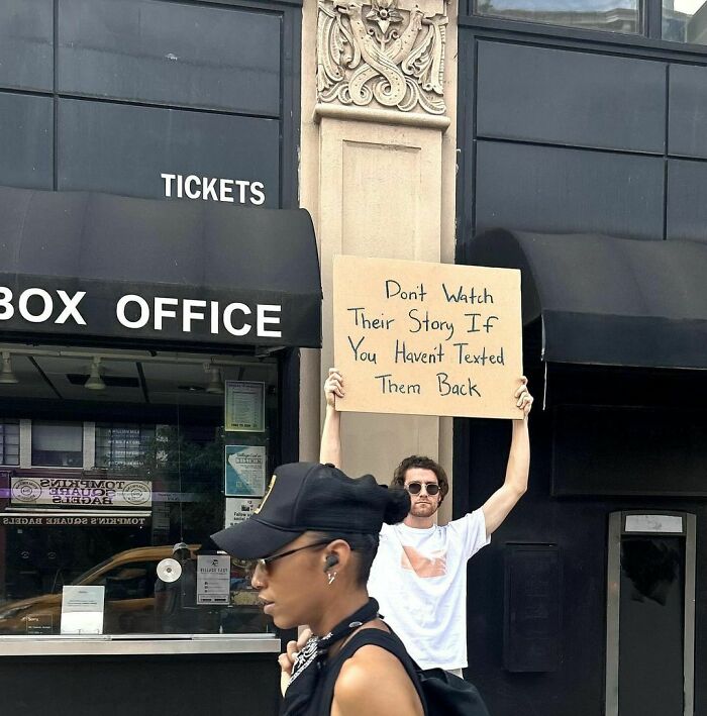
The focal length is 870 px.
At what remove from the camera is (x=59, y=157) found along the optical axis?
5500 millimetres

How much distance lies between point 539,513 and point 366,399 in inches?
89.0

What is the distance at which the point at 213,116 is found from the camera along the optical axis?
18.7 ft

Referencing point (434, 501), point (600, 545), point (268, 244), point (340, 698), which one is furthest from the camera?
point (600, 545)

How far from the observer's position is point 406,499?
2.17 m

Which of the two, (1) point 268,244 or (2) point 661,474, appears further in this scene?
(2) point 661,474

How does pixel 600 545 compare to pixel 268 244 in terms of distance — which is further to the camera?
pixel 600 545

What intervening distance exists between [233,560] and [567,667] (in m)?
2.40

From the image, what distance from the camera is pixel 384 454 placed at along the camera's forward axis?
18.4 feet

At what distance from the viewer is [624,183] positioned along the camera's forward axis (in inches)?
247

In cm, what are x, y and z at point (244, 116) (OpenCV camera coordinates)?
(-72, -159, 575)

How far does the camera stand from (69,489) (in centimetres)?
564

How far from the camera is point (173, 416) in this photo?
5762 millimetres

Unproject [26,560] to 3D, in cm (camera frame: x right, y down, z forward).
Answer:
(-208, 129, 555)

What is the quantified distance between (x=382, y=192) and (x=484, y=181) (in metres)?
0.79

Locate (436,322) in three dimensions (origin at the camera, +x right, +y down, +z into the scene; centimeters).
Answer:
(43, -18, 452)

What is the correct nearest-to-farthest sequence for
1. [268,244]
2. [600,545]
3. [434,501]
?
[434,501] → [268,244] → [600,545]

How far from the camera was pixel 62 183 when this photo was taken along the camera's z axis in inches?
216

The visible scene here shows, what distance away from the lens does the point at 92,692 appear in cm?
541

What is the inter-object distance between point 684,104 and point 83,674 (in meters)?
5.69

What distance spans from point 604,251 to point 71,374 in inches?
138

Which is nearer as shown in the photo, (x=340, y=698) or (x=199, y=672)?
(x=340, y=698)

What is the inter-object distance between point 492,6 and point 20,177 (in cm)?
344
